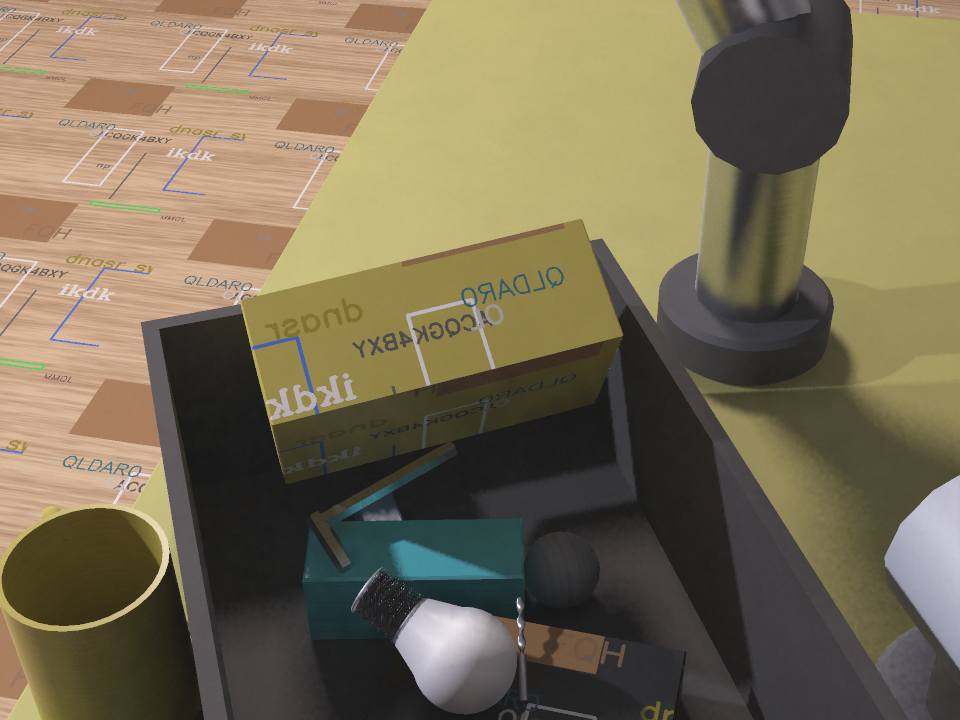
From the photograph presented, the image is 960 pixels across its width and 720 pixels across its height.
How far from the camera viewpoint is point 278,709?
2.236 ft

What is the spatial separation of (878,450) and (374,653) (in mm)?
327

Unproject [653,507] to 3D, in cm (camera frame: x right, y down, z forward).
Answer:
(9.6, 8.1, 76.2)

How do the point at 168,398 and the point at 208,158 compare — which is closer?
the point at 168,398

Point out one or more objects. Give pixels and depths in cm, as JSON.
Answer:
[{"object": "mug", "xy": [93, 585], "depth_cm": 68.4}]

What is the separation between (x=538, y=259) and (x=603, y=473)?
0.635 feet

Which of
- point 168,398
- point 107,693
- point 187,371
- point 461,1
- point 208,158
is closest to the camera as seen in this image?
point 107,693

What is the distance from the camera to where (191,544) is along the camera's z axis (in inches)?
23.97

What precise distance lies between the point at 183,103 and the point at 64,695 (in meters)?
1.978

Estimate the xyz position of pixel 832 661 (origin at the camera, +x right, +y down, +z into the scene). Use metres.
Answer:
(0.145, 0.124, 0.568)

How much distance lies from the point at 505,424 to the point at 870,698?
0.248 metres

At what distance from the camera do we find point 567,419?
0.843 metres

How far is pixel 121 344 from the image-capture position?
6.358 ft

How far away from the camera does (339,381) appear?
0.627 m

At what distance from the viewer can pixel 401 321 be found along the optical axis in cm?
64.0

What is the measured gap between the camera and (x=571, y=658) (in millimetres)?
657

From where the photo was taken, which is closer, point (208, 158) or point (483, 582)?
point (483, 582)

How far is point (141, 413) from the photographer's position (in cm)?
182.3
